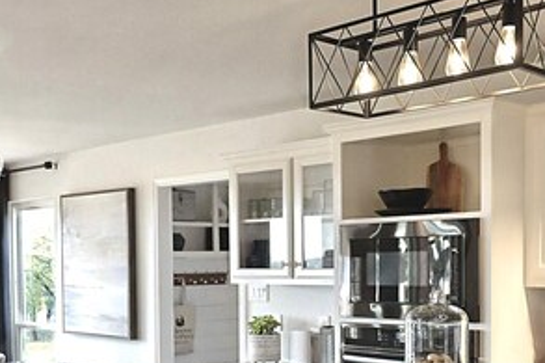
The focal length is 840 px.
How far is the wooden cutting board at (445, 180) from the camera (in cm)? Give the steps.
Opposite edges: (444, 141), (444, 211)
Actual size ≈ 35.5 cm
Size in pixels = 211 − 141 = 70 px
Depth = focal length × actual size / size in pixels = 840 × 35.5 / 70 = 426.0 cm
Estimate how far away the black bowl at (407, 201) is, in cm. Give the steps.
Opposite edges: (378, 195), (430, 193)
Actual size ≈ 25.9 cm
Size in pixels = √((430 − 378)² + (195 − 193)²) = 52 px
Depth = focal length × actual size / size in pixels = 840 × 25.9 / 52 = 418.4 cm
